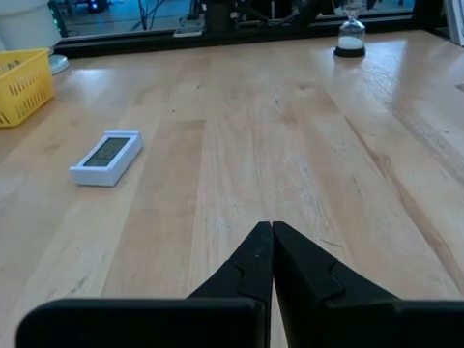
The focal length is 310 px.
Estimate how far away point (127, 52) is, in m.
0.552
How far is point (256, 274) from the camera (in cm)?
6.8
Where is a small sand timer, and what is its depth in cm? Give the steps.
Pixel: (350, 46)
Edge pixels: (339, 28), (364, 28)
Size in pixels = 364 − 339 = 25 px
Actual size ≈ 3.5 cm
Depth = focal length × actual size ÷ size in pixels = 310 × 3.5 ÷ 25 = 43.4 cm
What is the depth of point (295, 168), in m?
0.251
